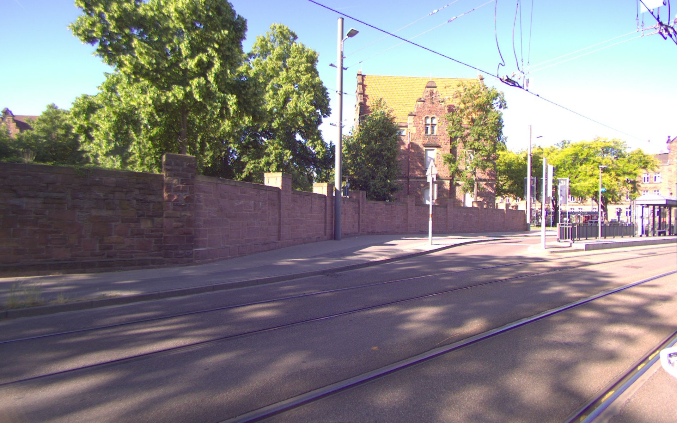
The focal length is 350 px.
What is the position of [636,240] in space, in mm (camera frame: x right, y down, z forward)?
(17773, 1549, 20910)

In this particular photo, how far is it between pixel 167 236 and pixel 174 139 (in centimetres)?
1371

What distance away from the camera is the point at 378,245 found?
46.9 feet

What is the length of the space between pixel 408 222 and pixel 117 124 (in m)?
17.7

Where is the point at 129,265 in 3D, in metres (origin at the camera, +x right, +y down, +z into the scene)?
(-5.07, 1.18, 8.33)

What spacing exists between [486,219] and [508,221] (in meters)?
4.54

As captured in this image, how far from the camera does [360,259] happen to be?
10.6 metres

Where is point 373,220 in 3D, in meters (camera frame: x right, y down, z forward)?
(2.12, 0.38, 22.33)

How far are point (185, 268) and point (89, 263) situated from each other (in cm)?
205

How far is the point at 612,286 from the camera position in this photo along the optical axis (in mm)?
7735

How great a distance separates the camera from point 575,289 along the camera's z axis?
7251 mm

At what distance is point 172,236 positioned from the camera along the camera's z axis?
29.0 ft

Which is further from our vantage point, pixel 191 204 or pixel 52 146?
pixel 52 146

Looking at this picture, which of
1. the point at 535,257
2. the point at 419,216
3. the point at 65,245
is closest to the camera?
the point at 65,245

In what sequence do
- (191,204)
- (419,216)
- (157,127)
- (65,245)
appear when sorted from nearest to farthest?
1. (65,245)
2. (191,204)
3. (157,127)
4. (419,216)

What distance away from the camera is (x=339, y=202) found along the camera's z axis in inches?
735

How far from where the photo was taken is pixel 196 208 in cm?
927

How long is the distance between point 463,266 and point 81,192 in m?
10.2

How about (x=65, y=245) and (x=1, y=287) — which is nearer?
(x=1, y=287)

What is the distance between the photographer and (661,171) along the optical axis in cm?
7798

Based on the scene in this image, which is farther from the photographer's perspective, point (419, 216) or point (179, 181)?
point (419, 216)

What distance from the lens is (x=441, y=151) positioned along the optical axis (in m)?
39.3

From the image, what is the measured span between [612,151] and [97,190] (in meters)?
62.4
